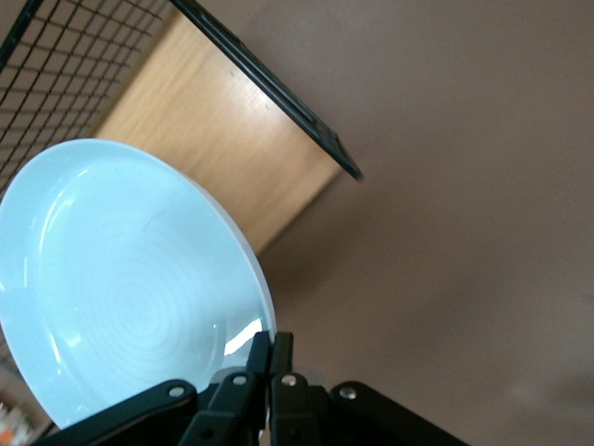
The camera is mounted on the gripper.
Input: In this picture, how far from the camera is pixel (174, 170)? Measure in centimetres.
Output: 14.8 cm
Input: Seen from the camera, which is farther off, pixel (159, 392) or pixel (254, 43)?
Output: pixel (254, 43)
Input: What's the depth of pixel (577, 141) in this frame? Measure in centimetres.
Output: 38.9 cm
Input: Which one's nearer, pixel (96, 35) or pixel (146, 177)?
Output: pixel (146, 177)
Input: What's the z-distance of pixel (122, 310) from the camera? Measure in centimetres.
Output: 20.2 cm
